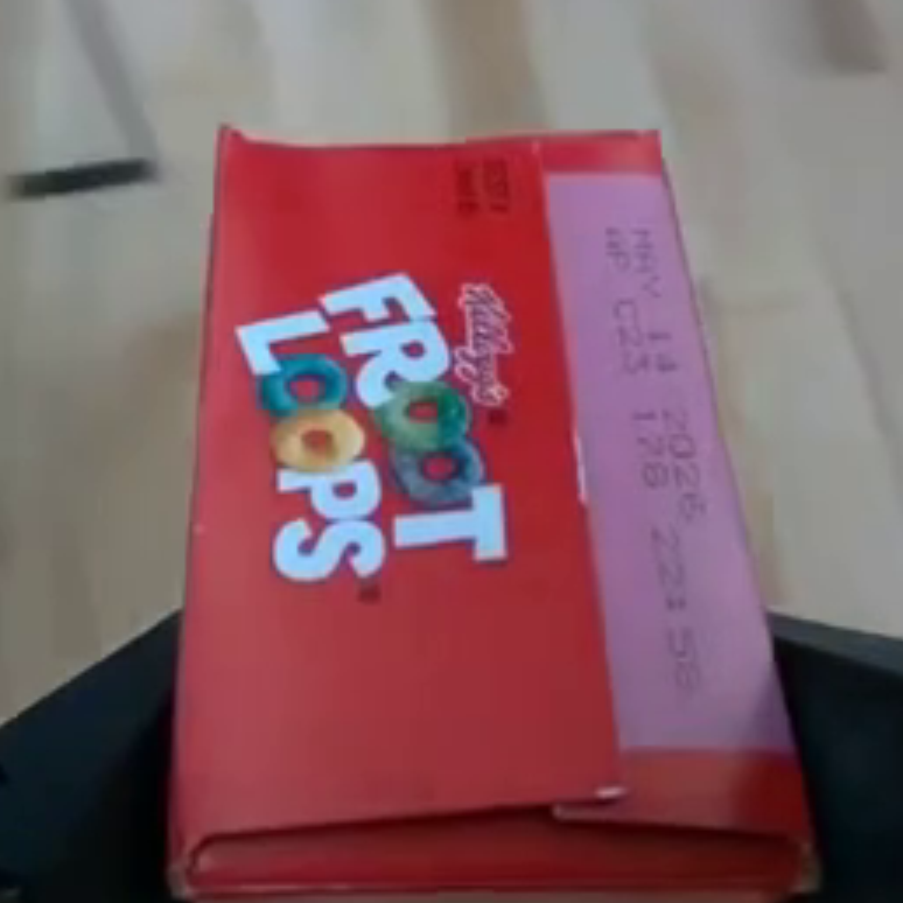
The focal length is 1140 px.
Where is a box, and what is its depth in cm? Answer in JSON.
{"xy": [491, 806], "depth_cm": 7.2}
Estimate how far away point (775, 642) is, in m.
0.087
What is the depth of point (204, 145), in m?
0.455
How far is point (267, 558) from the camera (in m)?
0.081
